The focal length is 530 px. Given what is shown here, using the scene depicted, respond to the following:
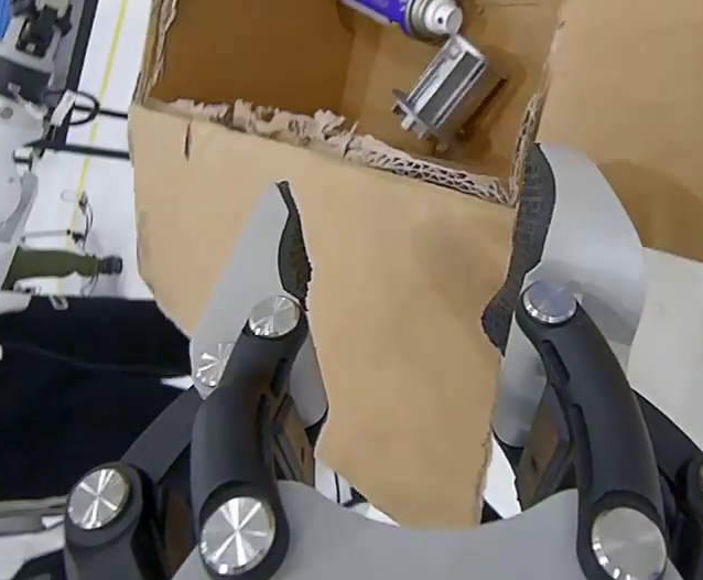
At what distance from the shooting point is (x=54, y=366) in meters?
0.950

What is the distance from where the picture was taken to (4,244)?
575 millimetres

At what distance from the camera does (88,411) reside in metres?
0.961

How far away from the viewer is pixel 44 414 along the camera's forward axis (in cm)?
92.5

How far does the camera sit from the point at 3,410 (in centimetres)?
89.7

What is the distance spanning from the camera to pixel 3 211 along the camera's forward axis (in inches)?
22.18
